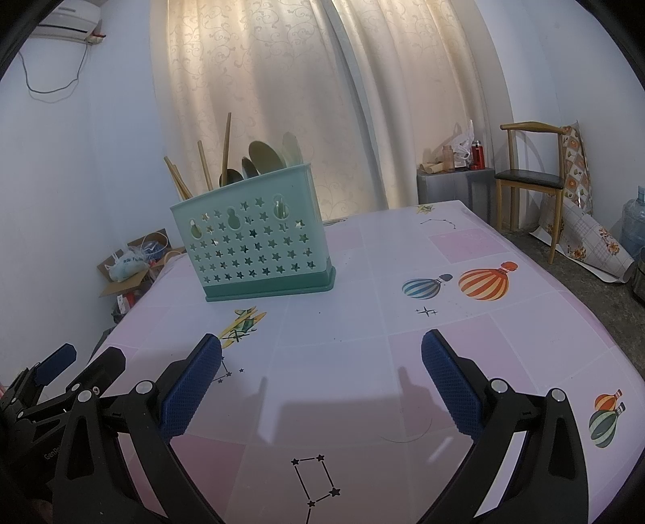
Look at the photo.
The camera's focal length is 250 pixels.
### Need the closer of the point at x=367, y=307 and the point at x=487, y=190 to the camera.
point at x=367, y=307

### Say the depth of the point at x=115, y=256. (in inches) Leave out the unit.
46.5

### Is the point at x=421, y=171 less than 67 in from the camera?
Yes.

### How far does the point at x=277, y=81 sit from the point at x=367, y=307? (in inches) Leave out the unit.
58.3

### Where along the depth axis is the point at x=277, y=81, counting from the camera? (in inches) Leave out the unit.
45.3

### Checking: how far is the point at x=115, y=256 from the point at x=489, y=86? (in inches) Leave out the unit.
104.3

